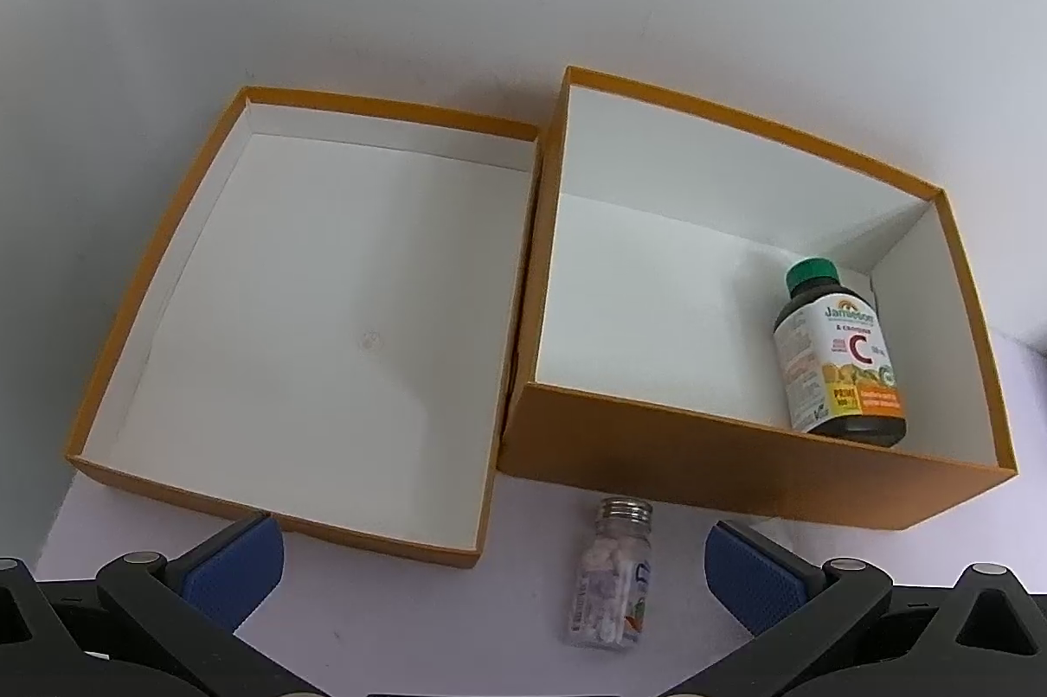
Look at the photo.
Input: In this picture, how far from the camera is the deep box at 688,448? In cm, please. Tell me briefly.
Output: Looks like 30.6 centimetres.
Input: 2.1 centimetres: is the candy bottle at 614,578 wider than that?
Output: yes
Input: From where this photo was taken, how far away is the shallow orange tray-like lid at 110,474? In cm, please. Tell me briefly.
Output: It's roughly 30.2 centimetres from the lens.
